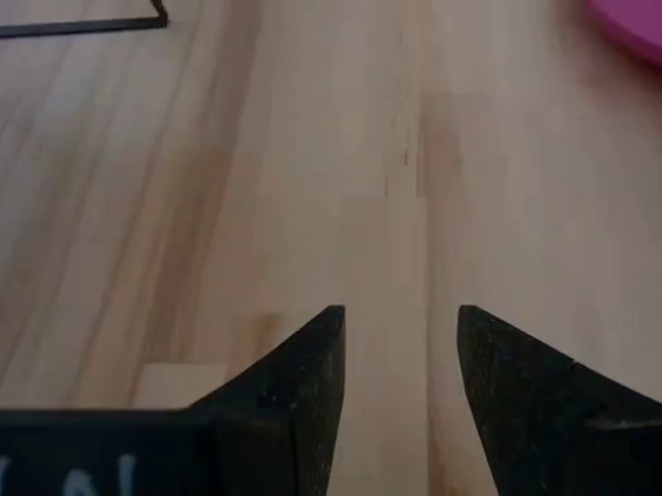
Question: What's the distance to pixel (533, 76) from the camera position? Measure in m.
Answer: 0.262 metres

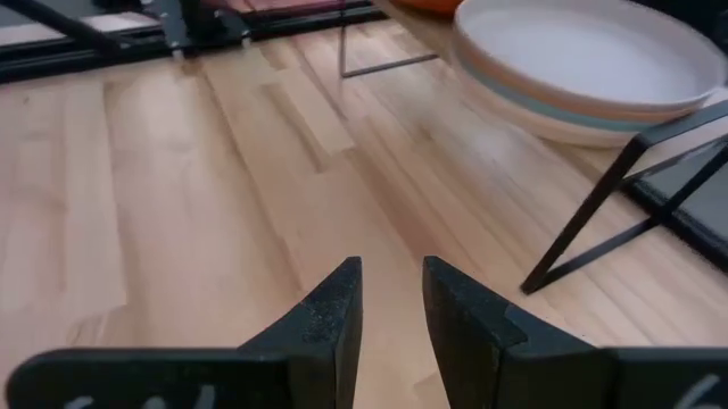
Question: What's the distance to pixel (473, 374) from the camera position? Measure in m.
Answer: 0.071 metres

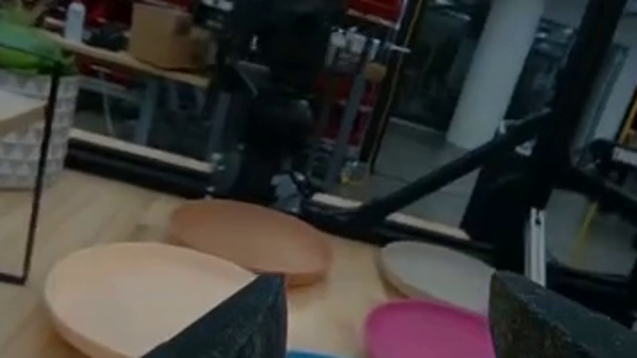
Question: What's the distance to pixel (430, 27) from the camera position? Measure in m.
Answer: 4.808 metres

